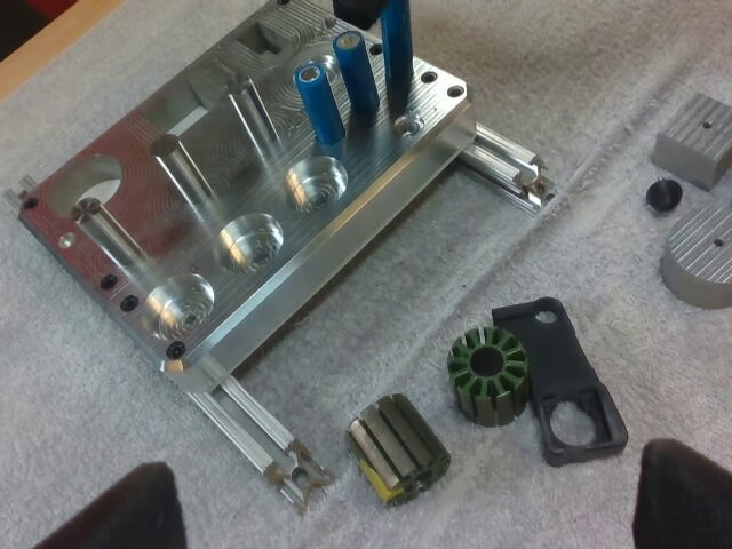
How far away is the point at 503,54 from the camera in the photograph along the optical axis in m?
0.511

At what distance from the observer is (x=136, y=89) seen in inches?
22.56

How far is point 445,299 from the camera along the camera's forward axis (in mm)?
418

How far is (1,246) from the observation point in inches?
20.21

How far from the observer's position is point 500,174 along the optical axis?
429 millimetres

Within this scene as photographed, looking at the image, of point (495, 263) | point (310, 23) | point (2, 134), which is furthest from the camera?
point (2, 134)

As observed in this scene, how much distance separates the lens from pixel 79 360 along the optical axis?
0.447m

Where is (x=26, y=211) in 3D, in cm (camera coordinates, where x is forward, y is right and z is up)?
(44.3, -22.3, 4.8)

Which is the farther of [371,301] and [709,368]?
[371,301]

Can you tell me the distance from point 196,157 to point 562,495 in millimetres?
290

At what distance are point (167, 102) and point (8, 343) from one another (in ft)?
0.632

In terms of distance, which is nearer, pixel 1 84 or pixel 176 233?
pixel 176 233

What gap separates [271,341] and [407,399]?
10.8 centimetres

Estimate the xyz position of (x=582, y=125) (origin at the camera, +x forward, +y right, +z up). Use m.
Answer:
(0.464, 0.134, 0.107)

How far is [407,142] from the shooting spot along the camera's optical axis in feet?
1.345

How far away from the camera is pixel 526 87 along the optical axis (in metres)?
0.490

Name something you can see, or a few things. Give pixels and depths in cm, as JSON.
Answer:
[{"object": "fixture", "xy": [229, 182], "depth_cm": 42.2}]

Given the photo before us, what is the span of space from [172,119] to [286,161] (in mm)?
114
